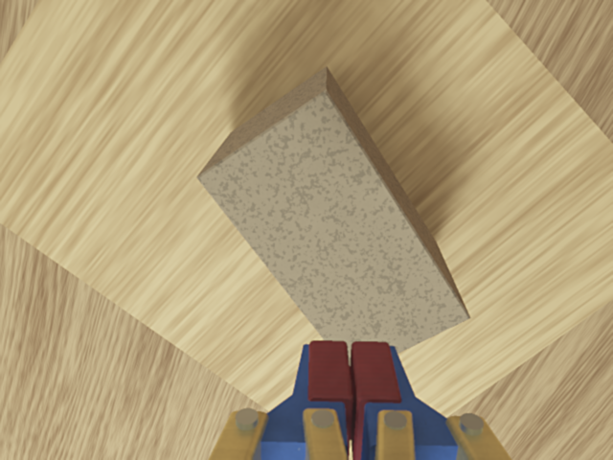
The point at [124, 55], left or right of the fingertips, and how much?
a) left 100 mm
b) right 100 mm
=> a
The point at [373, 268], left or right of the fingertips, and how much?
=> Right 15 mm.
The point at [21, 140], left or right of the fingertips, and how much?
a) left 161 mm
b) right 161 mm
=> a
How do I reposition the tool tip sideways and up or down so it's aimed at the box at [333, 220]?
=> Left 1 mm; up 14 mm.
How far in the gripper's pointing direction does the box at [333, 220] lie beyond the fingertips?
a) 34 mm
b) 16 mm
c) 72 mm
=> c
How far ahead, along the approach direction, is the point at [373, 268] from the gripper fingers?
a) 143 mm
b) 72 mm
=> b
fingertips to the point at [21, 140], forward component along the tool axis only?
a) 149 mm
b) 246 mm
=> a
